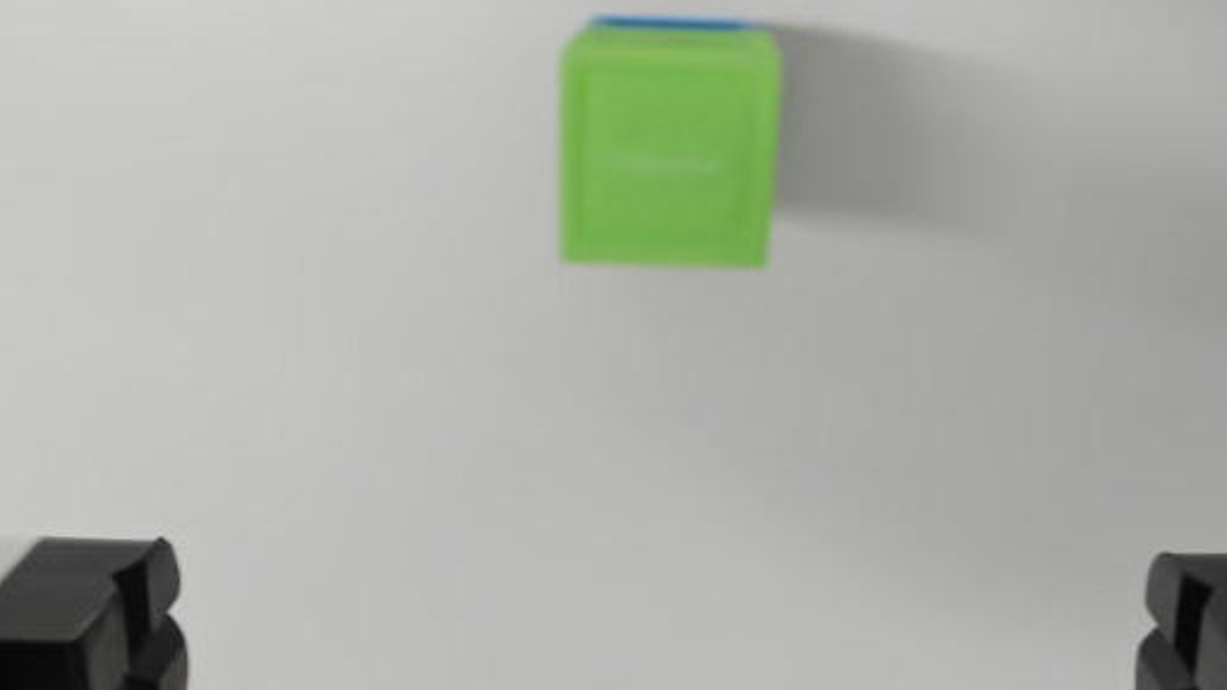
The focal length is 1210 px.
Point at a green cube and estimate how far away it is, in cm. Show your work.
Pixel: (672, 101)
Edges: (562, 139), (775, 145)
Size in pixels = √((775 - 562)² + (145 - 139)²) = 213 px
Actual size ≈ 5.3 cm
Depth = focal length × actual size / size in pixels = 1210 × 5.3 / 213 = 30.1 cm
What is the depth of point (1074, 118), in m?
0.400
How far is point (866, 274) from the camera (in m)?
0.415
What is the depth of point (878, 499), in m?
0.439
